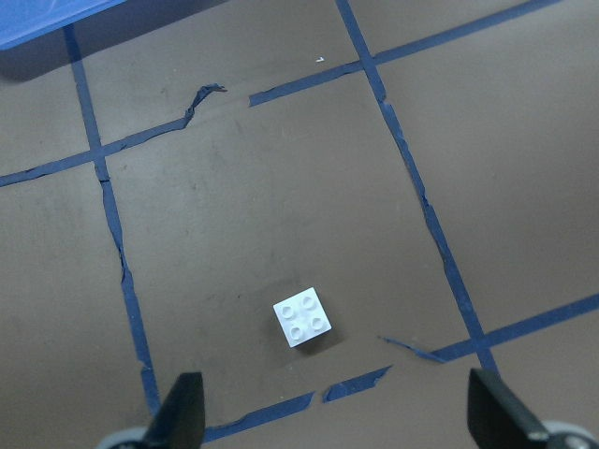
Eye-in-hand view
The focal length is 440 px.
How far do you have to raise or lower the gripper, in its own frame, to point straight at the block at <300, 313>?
You'd move 2 cm down.

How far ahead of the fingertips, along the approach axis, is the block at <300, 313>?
Something like 14 cm.

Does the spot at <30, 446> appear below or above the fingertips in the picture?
In the picture, the spot at <30, 446> is below the fingertips.

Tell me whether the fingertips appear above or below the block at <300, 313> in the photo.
The fingertips appear below the block at <300, 313> in the photo.

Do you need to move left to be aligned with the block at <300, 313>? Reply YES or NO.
YES.

